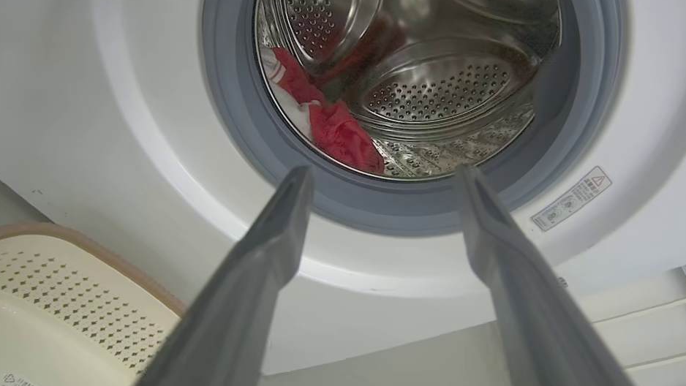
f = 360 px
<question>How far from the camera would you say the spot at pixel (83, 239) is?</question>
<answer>That's 405 mm.</answer>
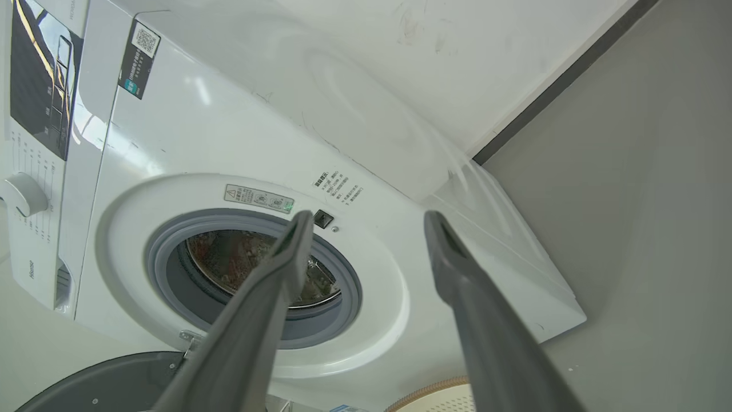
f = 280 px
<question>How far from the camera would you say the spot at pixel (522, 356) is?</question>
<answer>That's 59 mm.</answer>
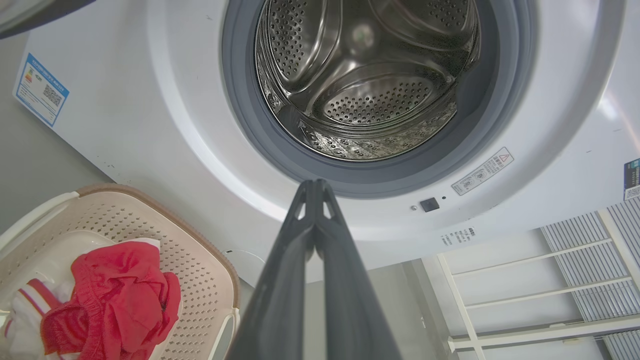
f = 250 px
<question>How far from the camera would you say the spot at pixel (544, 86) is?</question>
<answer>That's 256 mm.</answer>
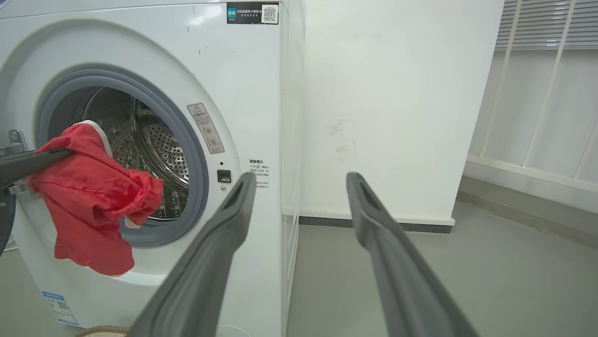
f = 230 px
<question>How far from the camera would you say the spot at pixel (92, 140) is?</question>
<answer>That's 300 mm.</answer>
